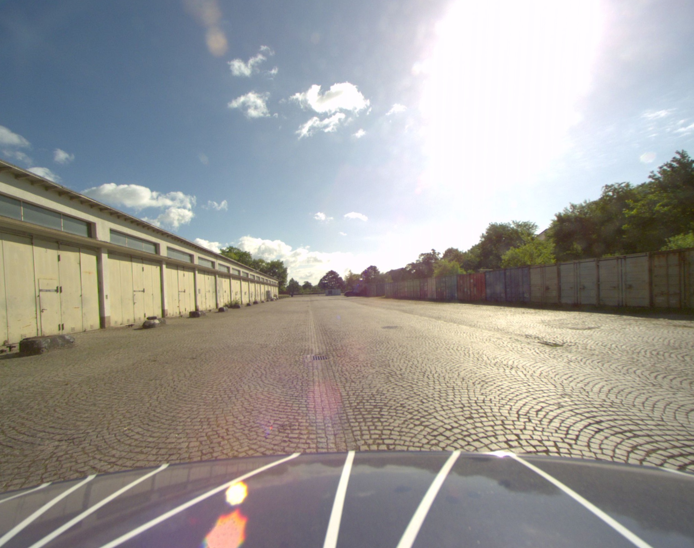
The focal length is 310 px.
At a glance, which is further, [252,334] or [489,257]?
[489,257]

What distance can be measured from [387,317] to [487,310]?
6.14m

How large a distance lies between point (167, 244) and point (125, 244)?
461cm

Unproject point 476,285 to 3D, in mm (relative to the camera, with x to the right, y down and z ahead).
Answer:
(11364, 1105, 27004)

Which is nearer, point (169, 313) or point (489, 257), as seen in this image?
point (169, 313)

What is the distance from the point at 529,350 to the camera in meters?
7.79

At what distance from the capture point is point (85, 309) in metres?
13.3

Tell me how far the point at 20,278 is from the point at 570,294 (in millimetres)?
24609

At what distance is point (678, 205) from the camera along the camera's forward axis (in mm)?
26968

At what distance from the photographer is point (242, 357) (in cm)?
810

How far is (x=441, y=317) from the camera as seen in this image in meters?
16.3

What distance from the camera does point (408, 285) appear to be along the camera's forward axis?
4524cm

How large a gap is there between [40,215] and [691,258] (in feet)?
80.6

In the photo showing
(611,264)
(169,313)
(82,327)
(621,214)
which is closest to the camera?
(82,327)

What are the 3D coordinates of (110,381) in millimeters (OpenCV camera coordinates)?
(-4647, 2126, 6057)

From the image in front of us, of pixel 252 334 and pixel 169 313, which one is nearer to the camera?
pixel 252 334

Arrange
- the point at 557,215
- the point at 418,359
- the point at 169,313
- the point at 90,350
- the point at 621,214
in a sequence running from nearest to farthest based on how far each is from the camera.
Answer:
the point at 418,359 → the point at 90,350 → the point at 169,313 → the point at 621,214 → the point at 557,215

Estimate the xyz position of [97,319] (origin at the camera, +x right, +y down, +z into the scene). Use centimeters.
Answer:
(-1112, 208, 1395)

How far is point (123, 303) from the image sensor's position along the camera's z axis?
16.1m

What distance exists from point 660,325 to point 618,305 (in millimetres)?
5488

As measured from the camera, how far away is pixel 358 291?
76254mm

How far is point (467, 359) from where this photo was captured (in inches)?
271

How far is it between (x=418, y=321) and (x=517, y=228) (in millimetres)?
46862
